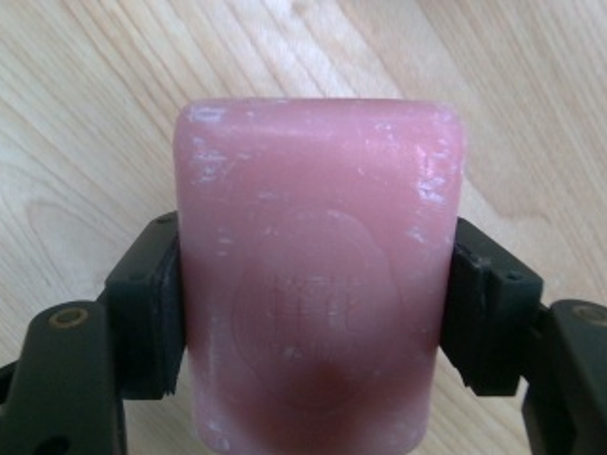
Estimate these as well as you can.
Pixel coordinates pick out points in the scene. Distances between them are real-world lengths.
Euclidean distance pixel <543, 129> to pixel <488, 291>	3 inches.
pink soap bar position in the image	<317, 249>
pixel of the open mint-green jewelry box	Not found.
